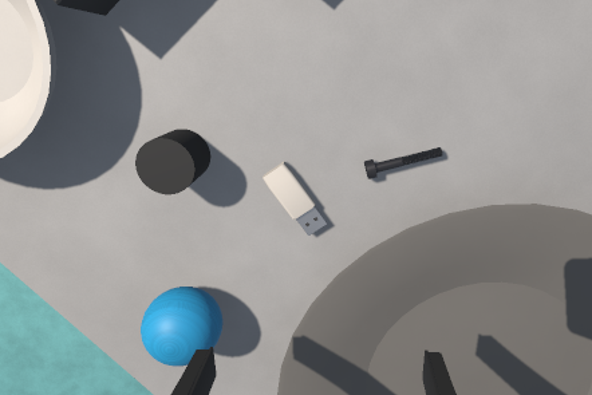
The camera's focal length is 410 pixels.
Q: Tell me if the tool tip is pointed at the bolt seen at column 399, row 161 with no more than 3.1 cm of miss. Reply YES or NO.
A: NO.
Q: how far in front of the tool tip is the cap seen at column 173, row 161, along the approach
A: Around 4.2 cm.
Q: Along the gripper's pointing direction, would the ball seen at column 181, row 324 lie beyond a 6 cm advance? Reply YES or NO.
A: NO.
Q: How close are the fingertips to the plate seen at column 504, row 331, distance-wise?
A: Around 13.1 cm.
Q: how far sideways is the ball seen at column 181, row 324 from the tool tip
A: 6.8 cm to the left.
Q: For this frame, decide whether the end effector is aligned with the plug seen at column 295, row 197 to within 3.2 cm. Reply YES or NO.
A: NO.
